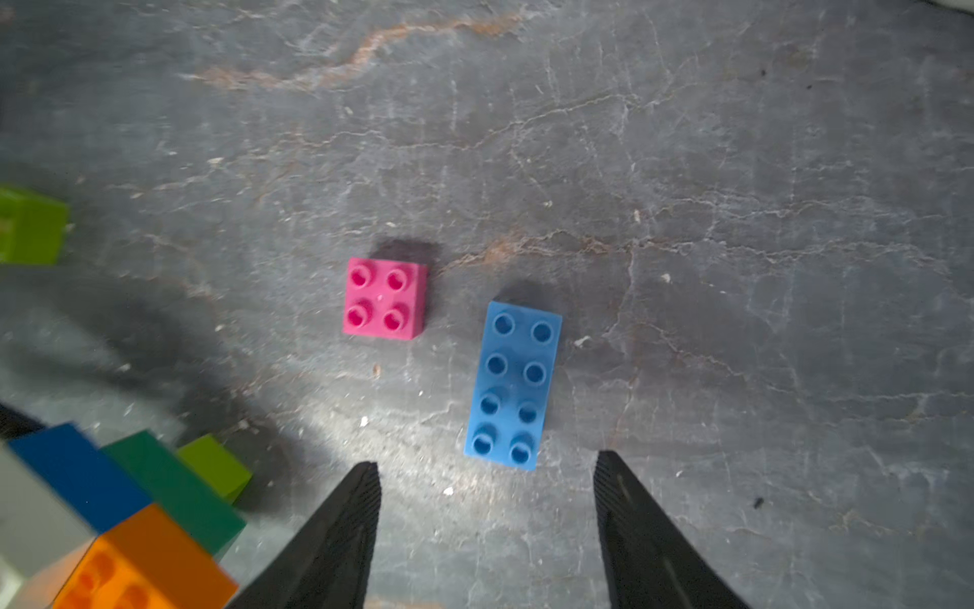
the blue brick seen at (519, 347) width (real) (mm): 31
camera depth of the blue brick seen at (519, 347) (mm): 146
